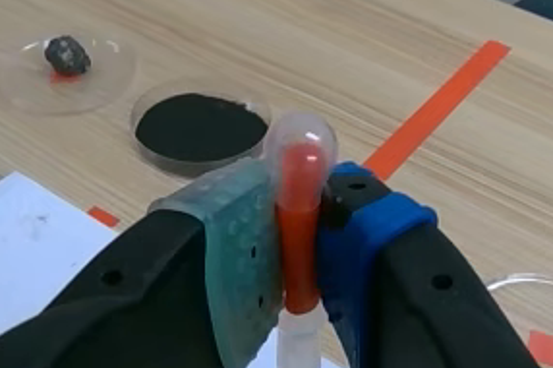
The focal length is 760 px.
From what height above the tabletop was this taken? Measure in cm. 32.2 centimeters
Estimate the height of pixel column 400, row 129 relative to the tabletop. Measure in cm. 0.0 centimeters
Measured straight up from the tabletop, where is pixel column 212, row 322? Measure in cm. 23.9 centimeters
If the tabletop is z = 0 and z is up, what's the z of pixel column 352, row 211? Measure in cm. 24.9 centimeters
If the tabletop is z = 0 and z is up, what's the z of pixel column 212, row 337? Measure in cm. 23.7 centimeters
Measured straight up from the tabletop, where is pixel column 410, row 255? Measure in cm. 25.3 centimeters
